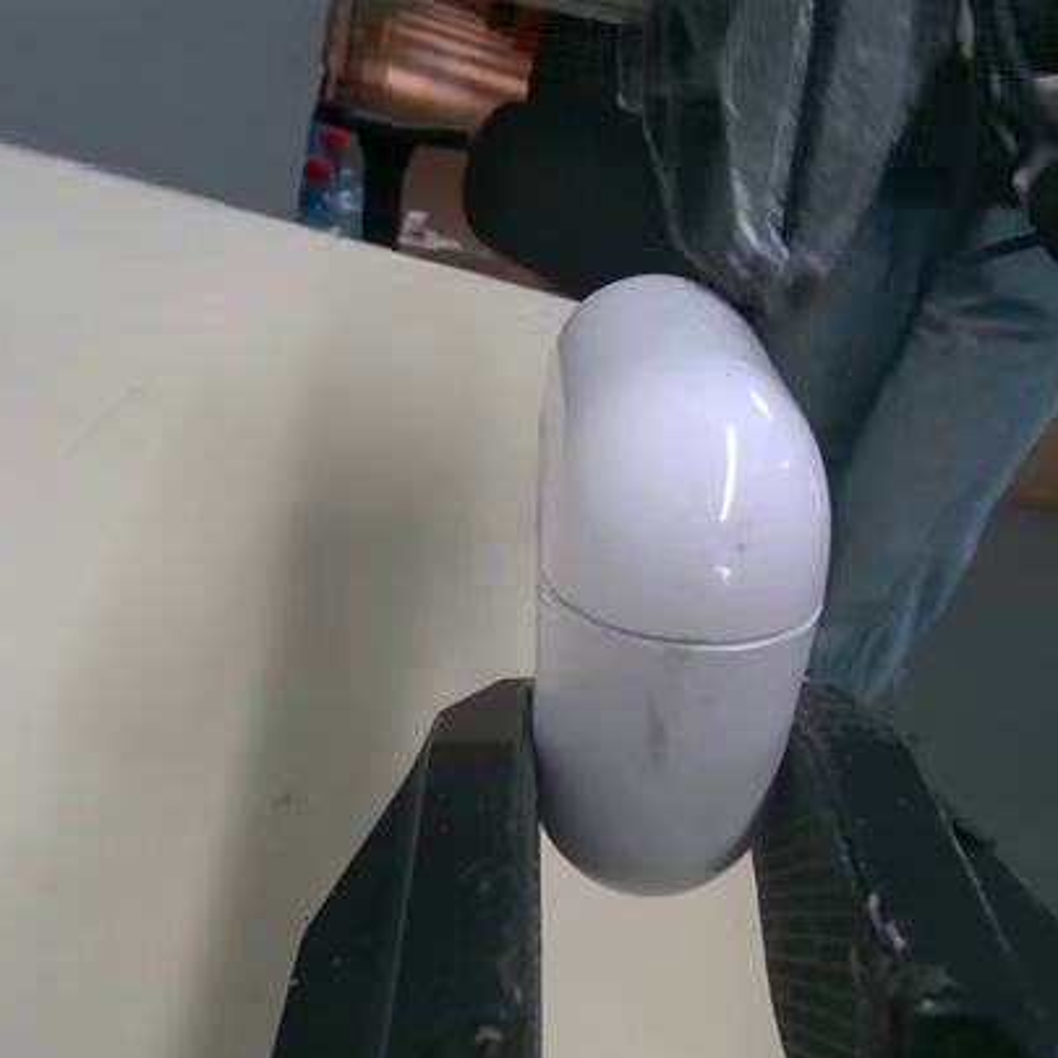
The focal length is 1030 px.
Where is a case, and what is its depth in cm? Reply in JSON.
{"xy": [677, 565], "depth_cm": 6.7}
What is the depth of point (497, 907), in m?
0.063
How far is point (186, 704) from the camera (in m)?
0.210
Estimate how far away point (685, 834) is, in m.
0.076
